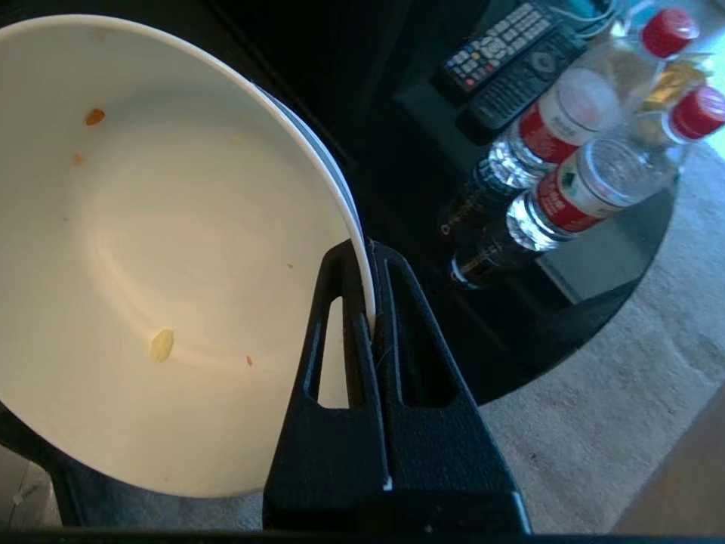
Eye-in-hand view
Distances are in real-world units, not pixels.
Query: How far apart, point to point, are point (206, 167) and point (332, 26)?
Result: 46.6 cm.
Query: How far apart, point to point, are point (473, 278) and point (671, 120)?
Result: 20.6 cm.
Query: How far apart, point to point, are point (350, 83) and point (611, 129)?
Result: 26.5 cm.
Query: Range to point (473, 278)?
Result: 49.1 cm.
Query: Report the depth value at point (611, 129).
Result: 39.6 cm.
Query: which of point (206, 167) and point (671, 120) does the camera see from farther away
Result: Point (671, 120).
Query: Which is nearer to us in this shot, point (599, 146) or point (332, 26)?
Result: Point (599, 146).
